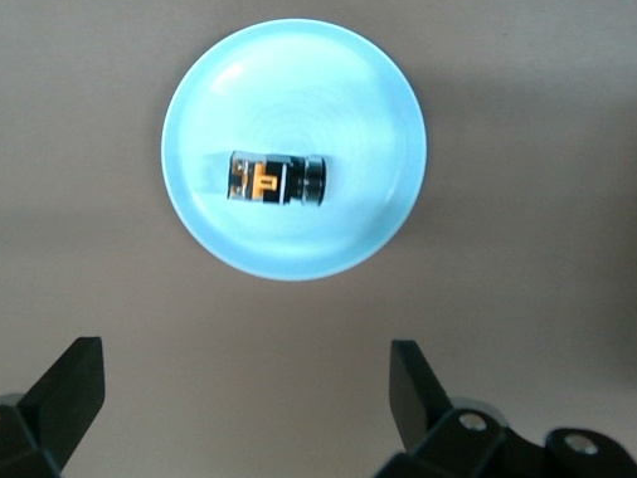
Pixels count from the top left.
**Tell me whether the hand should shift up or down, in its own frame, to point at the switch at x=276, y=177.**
The gripper should go up.

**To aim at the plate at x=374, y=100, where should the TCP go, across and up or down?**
Adjust 7.9 centimetres right and 10.4 centimetres up.

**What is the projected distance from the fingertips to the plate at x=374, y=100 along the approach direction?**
The plate at x=374, y=100 is 19.2 centimetres ahead.

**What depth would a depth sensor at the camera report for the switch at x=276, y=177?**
The switch at x=276, y=177 sits about 32.8 centimetres away.

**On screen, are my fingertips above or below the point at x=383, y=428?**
In the image, the fingertips are above the point at x=383, y=428.

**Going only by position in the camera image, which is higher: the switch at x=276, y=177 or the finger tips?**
The switch at x=276, y=177 is higher in the camera image.

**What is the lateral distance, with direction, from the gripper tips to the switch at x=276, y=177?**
For the switch at x=276, y=177: 0.9 centimetres right.

